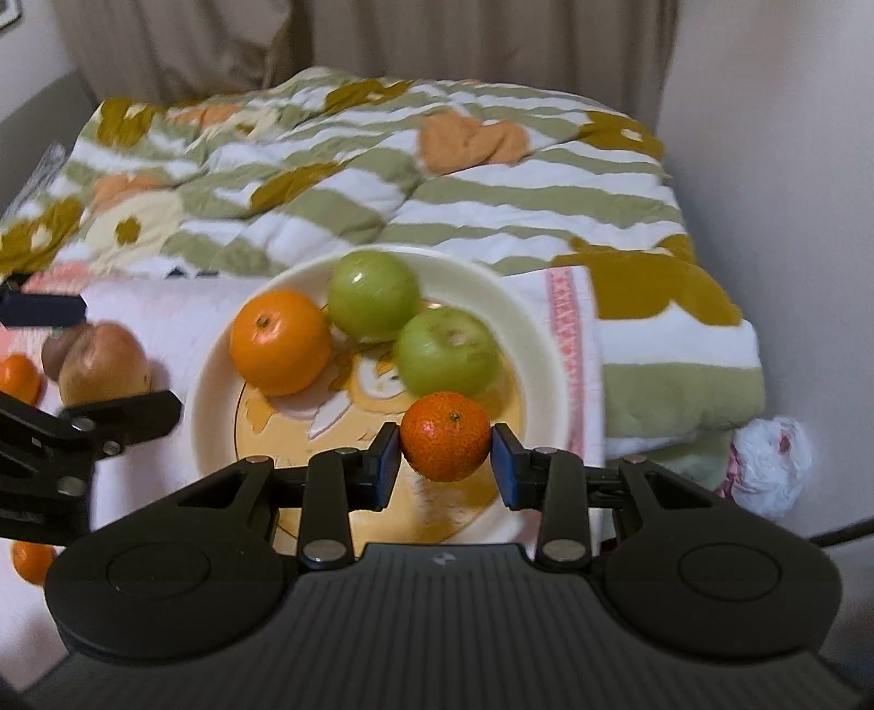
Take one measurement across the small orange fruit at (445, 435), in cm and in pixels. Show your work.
Physical span ≈ 3.1 cm
Edge pixels: (445, 392), (445, 481)
Span in pixels = 481 − 392 = 89 px
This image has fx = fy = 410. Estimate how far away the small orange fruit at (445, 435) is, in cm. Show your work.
Depth = focal length × physical span / span in pixels = 410 × 3.1 / 89 = 14.3 cm
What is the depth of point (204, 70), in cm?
98.7
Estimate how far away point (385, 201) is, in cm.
63.2
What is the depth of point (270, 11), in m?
0.831
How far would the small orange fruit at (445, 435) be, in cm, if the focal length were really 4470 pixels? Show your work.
Depth = focal length × physical span / span in pixels = 4470 × 3.1 / 89 = 155.7 cm
